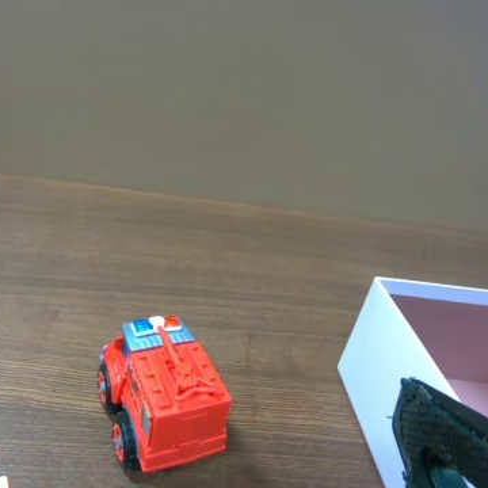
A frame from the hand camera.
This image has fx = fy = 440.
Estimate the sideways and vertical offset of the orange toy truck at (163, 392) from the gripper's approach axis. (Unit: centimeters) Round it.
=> left by 1 cm; down by 10 cm
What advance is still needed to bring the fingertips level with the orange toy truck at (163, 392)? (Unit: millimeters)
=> 101 mm
